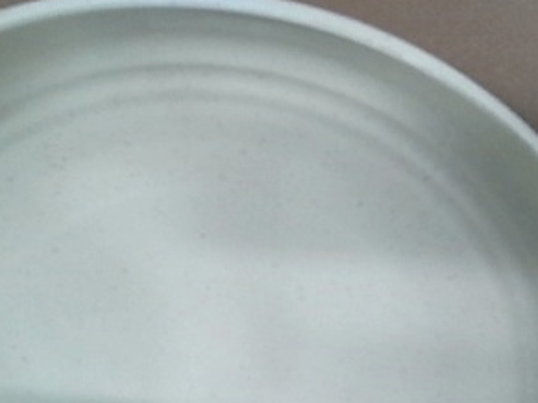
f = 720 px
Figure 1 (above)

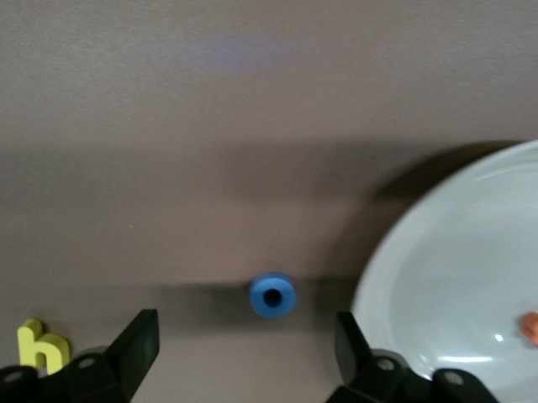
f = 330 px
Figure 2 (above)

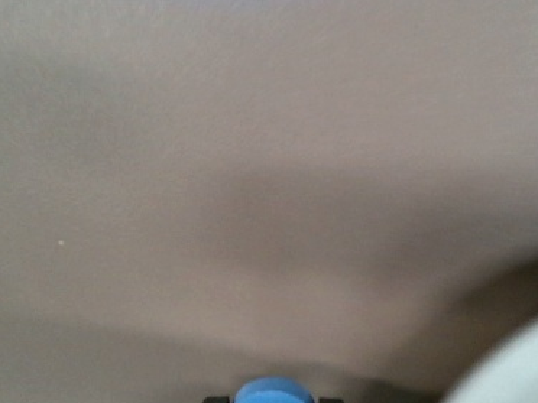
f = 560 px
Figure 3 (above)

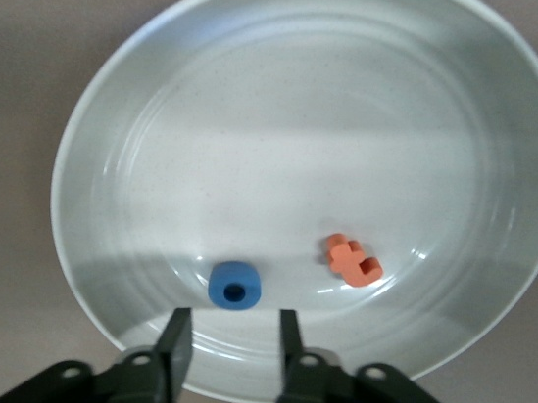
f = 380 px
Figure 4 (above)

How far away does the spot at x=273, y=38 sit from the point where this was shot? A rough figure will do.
13 cm.
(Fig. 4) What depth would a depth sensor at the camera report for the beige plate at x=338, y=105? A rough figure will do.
15 cm.
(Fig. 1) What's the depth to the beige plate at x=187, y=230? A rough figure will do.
16 cm.
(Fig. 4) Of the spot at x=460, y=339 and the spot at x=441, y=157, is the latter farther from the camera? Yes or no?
No.
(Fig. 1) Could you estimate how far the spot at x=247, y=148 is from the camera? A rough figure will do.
15 cm.
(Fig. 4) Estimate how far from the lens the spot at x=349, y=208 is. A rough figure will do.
17 cm.
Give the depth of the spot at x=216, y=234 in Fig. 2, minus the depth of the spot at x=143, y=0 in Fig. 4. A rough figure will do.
5 cm.
